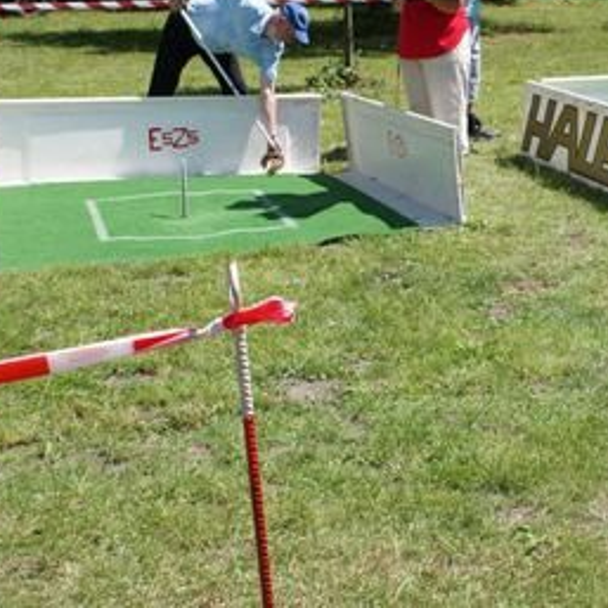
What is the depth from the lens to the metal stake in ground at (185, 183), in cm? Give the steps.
Opposite edges: (183, 156), (185, 217)
Physical span across the line of sight ~ 36.7 cm
Span in the image = sqrt((185 - 183)**2 + (217 - 156)**2) = 61 px
Focal length ~ 1420 px
Distance from the camera = focal length * physical span / span in the image = 1420 * 36.7 / 61 = 854.3 cm
